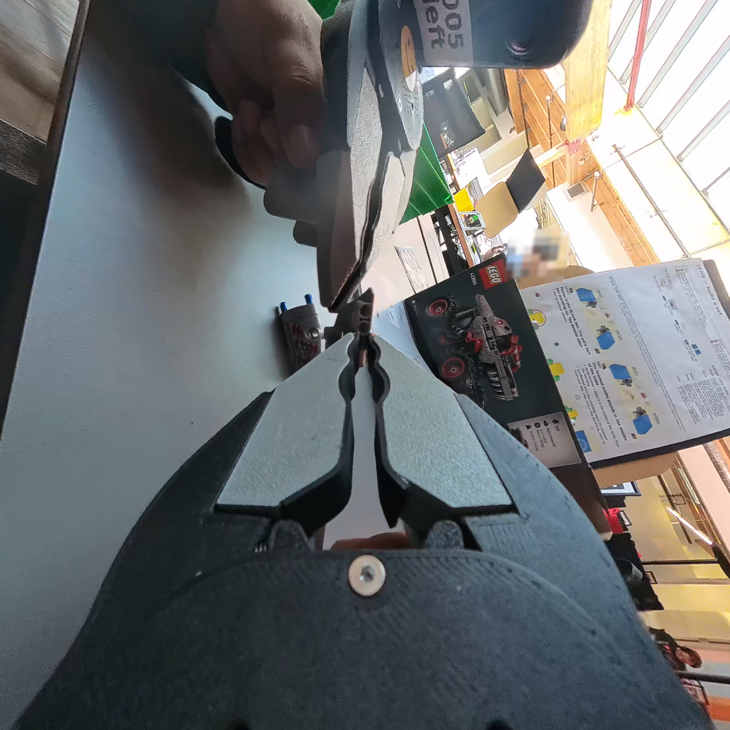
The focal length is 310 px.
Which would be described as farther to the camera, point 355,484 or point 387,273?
point 387,273

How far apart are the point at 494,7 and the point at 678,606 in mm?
7169

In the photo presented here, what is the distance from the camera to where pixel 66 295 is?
4.46 inches

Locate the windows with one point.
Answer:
(679, 99)

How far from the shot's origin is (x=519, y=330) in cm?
36.0

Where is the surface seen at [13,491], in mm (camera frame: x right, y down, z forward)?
(-101, 36, 88)

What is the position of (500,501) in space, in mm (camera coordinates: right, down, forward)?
(29, 29, 65)

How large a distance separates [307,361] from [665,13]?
7556 millimetres

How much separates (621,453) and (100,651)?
0.574m

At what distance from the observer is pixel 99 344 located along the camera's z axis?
0.384 feet

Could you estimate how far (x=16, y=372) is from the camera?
0.315 ft

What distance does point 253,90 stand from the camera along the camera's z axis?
174 millimetres

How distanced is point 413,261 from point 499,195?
76.92 inches

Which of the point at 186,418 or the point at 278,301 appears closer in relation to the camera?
the point at 186,418

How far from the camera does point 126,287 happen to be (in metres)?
0.132

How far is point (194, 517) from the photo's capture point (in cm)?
6.2

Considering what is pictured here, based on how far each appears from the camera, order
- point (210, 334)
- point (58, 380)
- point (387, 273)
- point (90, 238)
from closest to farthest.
1. point (58, 380)
2. point (90, 238)
3. point (210, 334)
4. point (387, 273)

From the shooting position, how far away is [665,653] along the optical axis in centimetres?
332.1
